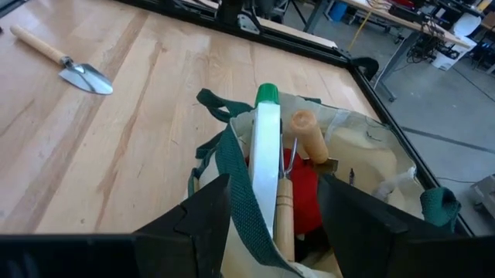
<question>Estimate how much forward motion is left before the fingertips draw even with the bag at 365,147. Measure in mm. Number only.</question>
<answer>106</answer>
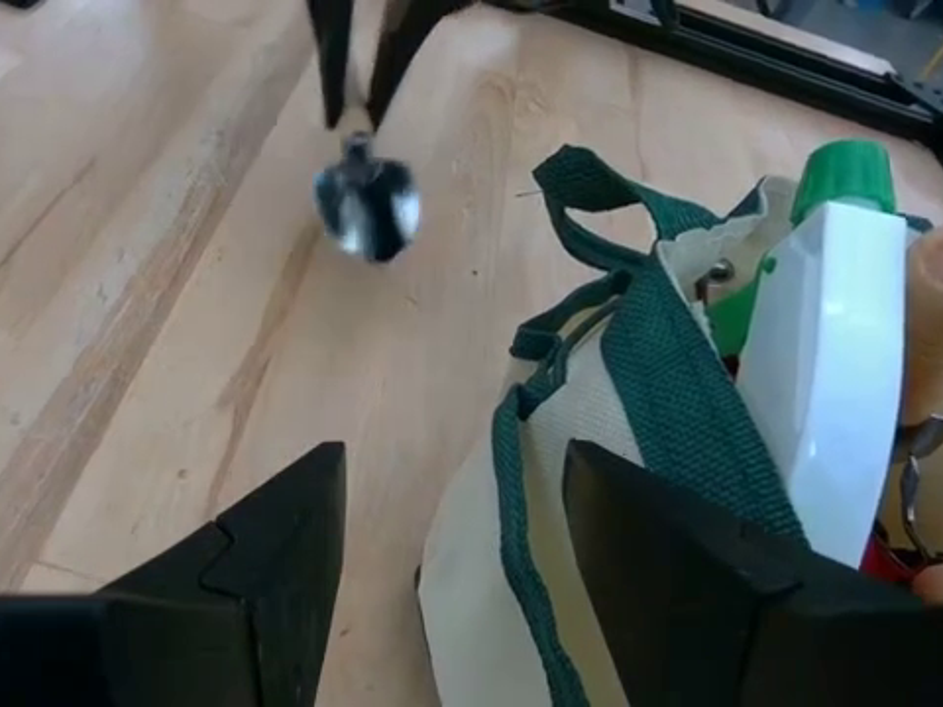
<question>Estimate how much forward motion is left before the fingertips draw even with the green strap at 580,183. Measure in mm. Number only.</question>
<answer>84</answer>
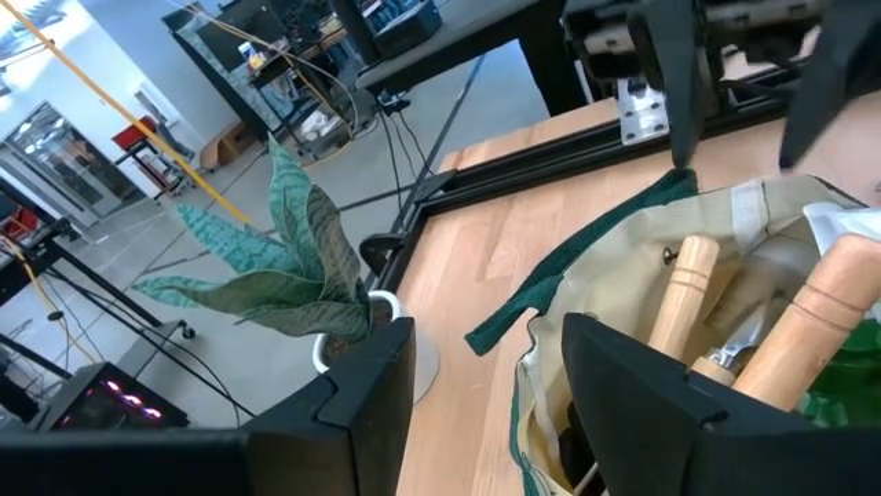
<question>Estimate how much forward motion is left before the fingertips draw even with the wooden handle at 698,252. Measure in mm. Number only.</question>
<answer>109</answer>
